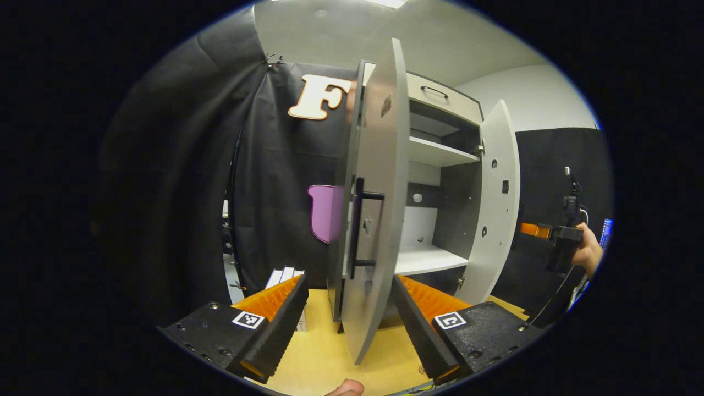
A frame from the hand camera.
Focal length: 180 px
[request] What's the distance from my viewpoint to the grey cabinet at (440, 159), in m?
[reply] 0.633 metres.
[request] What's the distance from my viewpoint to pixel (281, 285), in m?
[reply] 0.117 metres.
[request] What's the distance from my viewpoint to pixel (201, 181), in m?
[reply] 0.434 metres.
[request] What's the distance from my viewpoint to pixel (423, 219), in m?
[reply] 0.759 metres.
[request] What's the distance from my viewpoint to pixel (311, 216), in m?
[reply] 0.741 metres.
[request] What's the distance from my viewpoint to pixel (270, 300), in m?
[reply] 0.094 metres.
